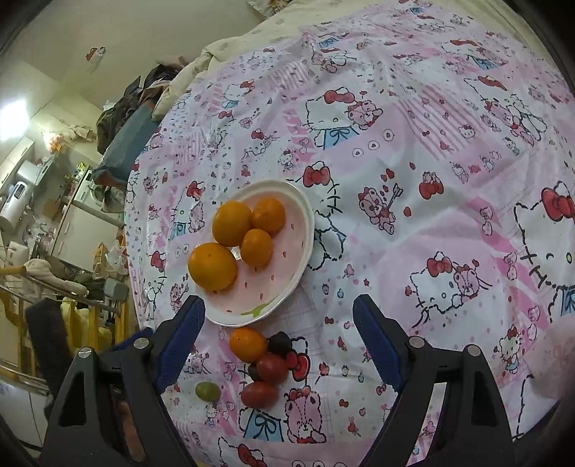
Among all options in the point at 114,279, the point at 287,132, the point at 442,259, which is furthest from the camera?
the point at 114,279

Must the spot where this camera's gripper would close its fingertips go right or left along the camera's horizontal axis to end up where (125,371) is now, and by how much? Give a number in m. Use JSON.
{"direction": "left", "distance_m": 0.053}

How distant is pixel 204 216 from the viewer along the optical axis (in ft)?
1.214

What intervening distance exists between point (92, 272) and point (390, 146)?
8.565 ft

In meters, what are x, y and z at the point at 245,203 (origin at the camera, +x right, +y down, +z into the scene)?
(-0.049, -0.052, 0.319)

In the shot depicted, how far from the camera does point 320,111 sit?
0.303 m

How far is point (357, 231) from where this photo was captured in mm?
214

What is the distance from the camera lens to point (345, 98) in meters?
0.280

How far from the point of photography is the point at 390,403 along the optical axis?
12.3 centimetres

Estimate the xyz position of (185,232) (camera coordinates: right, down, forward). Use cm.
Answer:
(-16.7, -1.3, 37.4)

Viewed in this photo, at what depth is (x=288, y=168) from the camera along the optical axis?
0.299 meters

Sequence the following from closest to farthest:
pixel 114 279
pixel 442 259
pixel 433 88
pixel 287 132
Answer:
pixel 442 259 < pixel 433 88 < pixel 287 132 < pixel 114 279

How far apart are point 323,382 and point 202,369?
0.173 meters

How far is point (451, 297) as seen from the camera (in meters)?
0.135

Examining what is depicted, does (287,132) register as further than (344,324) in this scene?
Yes

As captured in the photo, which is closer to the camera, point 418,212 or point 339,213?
point 418,212

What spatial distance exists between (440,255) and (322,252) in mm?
120

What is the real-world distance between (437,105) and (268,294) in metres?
0.313

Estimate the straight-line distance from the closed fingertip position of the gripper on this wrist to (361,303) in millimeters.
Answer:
48

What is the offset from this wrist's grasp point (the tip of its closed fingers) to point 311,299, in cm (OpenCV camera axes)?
(3.2, 2.4, 8.7)

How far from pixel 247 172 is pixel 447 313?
32.8 cm

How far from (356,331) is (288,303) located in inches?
3.24

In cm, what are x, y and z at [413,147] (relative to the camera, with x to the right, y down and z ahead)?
(14.7, -10.1, 19.6)

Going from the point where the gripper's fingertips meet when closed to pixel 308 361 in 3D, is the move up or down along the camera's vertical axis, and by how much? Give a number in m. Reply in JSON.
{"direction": "down", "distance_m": 0.083}

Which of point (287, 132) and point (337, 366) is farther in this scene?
point (287, 132)

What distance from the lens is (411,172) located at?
0.196 m

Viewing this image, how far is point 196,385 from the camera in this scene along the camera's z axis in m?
0.245
